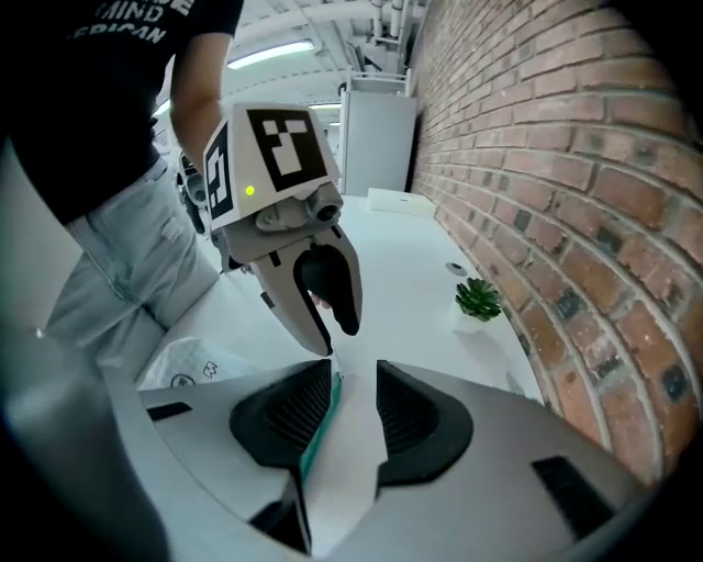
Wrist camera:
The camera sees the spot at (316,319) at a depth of 13.7 cm.
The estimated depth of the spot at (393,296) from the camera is 29.4 cm.
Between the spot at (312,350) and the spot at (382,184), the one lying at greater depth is the spot at (382,184).
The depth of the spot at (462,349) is 21.2 cm.
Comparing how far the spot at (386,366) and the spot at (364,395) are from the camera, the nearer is the spot at (386,366).
